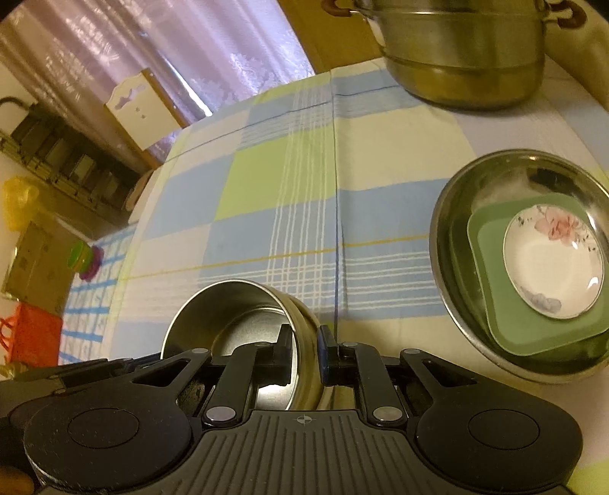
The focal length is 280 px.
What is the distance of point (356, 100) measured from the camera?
39.6 centimetres

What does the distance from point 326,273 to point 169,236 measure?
28.1 centimetres

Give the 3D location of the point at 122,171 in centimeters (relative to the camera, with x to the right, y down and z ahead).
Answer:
(-148.0, -74.7, 190.4)

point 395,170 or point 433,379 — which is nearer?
point 433,379

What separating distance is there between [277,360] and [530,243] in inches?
9.33

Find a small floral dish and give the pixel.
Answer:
[551, 262]

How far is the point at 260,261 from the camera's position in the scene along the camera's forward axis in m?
0.32

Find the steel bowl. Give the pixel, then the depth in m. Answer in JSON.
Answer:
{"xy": [232, 308], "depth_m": 0.201}

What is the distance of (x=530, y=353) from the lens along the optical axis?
152mm

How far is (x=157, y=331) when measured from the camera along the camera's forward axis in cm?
33.6

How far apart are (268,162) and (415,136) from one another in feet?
0.70

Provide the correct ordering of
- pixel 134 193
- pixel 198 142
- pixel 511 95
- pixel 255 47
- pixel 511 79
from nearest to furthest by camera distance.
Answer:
pixel 511 79, pixel 511 95, pixel 198 142, pixel 255 47, pixel 134 193

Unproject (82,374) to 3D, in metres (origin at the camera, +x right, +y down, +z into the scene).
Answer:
(-0.158, 0.080, 0.145)

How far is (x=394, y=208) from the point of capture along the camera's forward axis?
0.28 m

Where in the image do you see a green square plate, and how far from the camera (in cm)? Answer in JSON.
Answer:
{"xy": [487, 243], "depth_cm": 21.5}

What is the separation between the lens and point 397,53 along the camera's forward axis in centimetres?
27.6

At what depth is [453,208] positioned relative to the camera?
0.22 meters

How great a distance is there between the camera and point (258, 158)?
0.42 metres

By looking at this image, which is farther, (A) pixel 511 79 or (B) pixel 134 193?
(B) pixel 134 193

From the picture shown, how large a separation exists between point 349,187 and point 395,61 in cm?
19.9

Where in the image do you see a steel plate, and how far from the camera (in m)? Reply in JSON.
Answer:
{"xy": [449, 228], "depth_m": 0.216}
